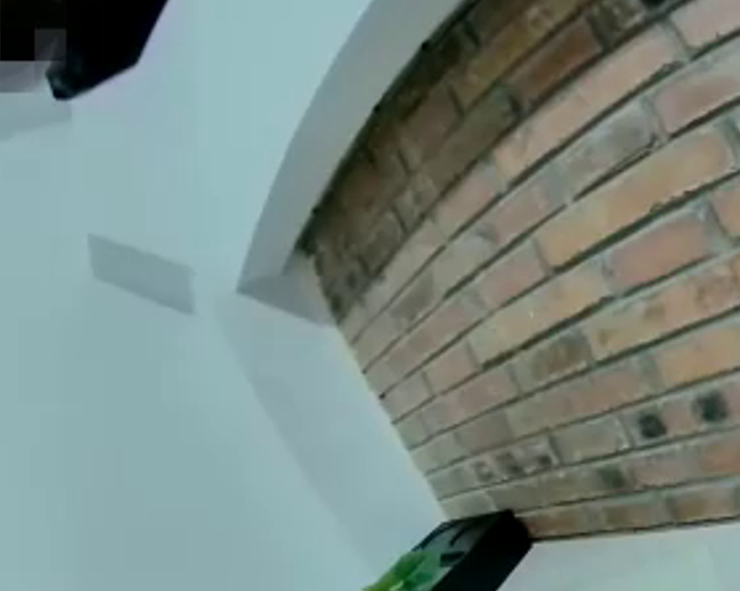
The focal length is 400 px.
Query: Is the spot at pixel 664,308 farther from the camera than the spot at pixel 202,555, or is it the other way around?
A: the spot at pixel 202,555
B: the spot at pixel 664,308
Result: A
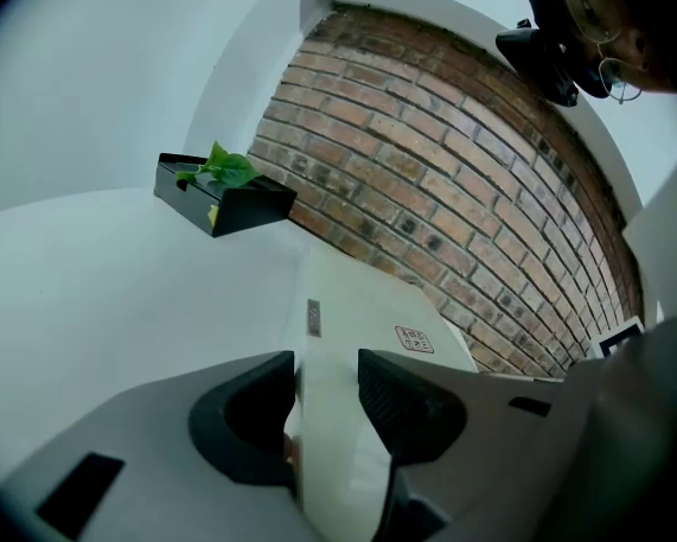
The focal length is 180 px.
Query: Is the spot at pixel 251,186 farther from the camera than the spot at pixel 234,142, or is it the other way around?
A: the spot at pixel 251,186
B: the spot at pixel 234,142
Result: B
